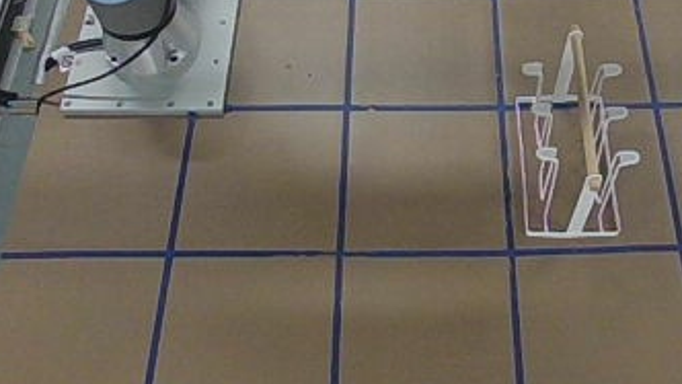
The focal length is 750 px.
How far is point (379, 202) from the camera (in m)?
1.103
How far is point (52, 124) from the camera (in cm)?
116.9
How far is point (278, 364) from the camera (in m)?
0.986
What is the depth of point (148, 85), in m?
1.183
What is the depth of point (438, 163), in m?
1.129
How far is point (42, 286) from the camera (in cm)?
103.9
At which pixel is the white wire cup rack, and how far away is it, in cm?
(572, 171), 112.0 cm
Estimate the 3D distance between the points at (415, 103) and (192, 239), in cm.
39.1
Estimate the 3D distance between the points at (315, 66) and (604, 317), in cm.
58.9
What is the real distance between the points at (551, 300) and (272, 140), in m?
0.477
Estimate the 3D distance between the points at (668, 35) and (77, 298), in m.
0.984
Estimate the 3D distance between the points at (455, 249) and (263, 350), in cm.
29.2
